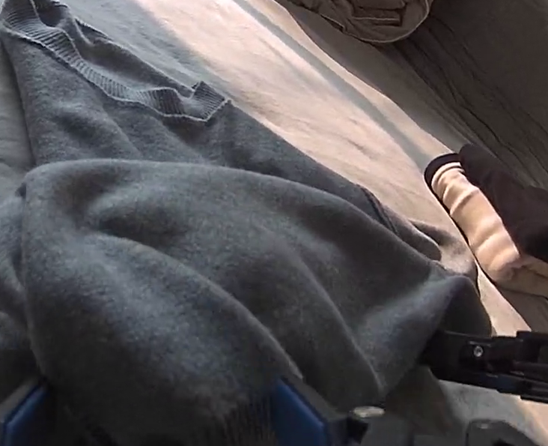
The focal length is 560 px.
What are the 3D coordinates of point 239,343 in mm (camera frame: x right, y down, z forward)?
(-8, 31, 140)

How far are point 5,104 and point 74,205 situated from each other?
5.91 inches

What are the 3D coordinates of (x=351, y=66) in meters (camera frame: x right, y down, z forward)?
(0.128, -0.244, 0.854)

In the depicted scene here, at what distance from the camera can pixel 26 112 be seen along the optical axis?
0.879 ft

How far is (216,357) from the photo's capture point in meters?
0.134

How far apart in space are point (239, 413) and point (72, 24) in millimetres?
292

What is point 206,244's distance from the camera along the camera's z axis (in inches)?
6.78

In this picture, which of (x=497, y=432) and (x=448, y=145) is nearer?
(x=497, y=432)

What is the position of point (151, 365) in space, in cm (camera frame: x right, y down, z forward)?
(-2.8, 3.4, 12.8)

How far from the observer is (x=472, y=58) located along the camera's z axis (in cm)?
110.4

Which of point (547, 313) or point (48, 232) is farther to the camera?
point (547, 313)

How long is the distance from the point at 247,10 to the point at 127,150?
54.3 cm

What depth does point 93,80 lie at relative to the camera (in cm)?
31.2

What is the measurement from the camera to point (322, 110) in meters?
0.596

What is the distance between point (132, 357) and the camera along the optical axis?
0.128 m

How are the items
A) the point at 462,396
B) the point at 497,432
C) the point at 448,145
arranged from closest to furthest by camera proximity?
the point at 497,432 → the point at 462,396 → the point at 448,145

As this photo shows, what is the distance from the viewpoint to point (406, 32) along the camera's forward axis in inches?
43.19

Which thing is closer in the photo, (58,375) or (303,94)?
(58,375)

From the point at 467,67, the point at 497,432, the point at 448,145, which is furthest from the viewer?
the point at 467,67

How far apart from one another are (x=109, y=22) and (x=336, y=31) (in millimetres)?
662

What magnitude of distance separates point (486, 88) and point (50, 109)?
3.264 feet

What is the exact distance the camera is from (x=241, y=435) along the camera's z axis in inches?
5.09

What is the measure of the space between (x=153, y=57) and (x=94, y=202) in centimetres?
30.8
